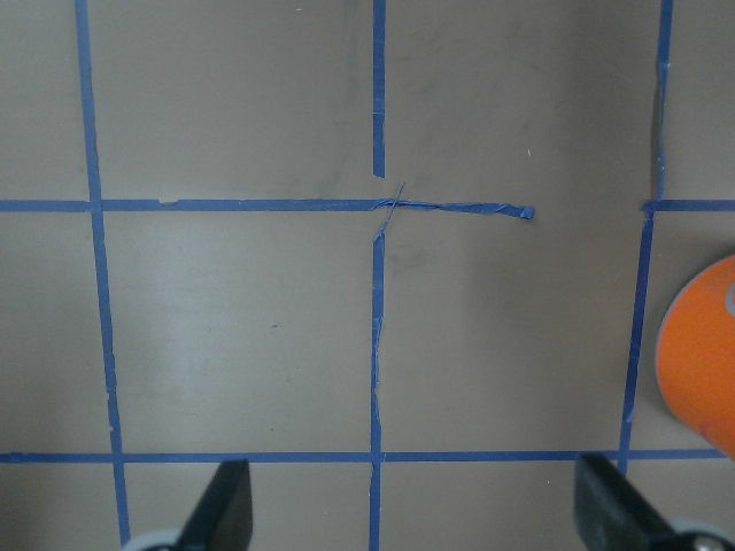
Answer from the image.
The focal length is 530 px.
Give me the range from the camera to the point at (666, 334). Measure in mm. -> 464 millimeters
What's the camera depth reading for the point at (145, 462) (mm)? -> 501 millimeters
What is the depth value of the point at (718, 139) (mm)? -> 455 millimeters
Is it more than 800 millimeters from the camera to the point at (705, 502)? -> no
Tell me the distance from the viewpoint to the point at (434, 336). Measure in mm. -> 483 millimeters
